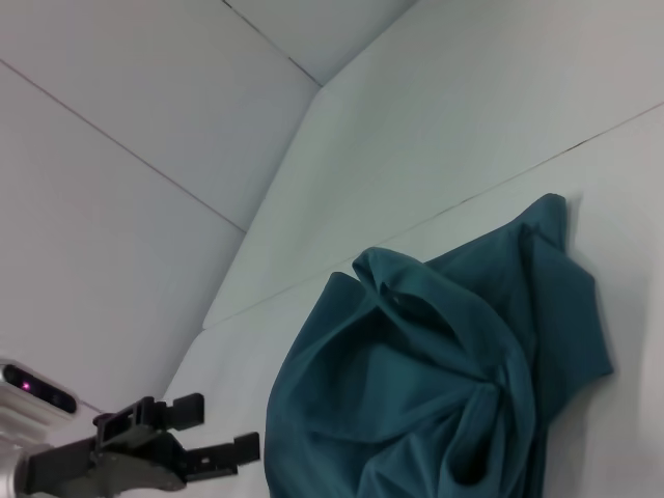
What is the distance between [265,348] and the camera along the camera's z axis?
737 millimetres

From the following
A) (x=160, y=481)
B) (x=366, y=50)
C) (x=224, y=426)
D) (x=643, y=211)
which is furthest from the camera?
(x=366, y=50)

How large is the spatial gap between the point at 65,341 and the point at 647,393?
2.733 feet

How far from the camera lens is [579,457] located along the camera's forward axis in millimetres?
317

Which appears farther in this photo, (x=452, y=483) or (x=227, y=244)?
(x=227, y=244)

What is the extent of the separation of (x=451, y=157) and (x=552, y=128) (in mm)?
134

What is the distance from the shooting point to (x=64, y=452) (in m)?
0.445

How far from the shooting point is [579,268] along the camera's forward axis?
39.1 centimetres

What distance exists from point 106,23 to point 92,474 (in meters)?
0.861

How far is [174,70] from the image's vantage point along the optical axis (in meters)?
1.124

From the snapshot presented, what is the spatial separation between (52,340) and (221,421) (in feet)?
1.169

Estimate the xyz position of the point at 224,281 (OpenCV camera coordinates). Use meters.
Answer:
(-0.191, 0.050, 1.059)

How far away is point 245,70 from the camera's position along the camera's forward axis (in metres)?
1.204

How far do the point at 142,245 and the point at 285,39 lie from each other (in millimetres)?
493

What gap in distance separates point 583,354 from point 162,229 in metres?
0.829

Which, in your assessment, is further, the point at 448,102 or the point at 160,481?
the point at 448,102

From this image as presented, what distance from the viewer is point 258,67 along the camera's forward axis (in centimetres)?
122.2

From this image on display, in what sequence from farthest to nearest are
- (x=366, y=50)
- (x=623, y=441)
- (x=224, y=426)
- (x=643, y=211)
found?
(x=366, y=50), (x=224, y=426), (x=643, y=211), (x=623, y=441)

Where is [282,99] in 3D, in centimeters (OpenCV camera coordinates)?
(-10.9, -30.1, 124.1)

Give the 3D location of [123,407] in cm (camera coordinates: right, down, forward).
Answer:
(-32.2, 23.4, 95.4)

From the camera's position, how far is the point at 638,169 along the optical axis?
15.88 inches

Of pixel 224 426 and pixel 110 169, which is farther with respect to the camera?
pixel 110 169

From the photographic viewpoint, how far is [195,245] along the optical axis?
1.080 meters
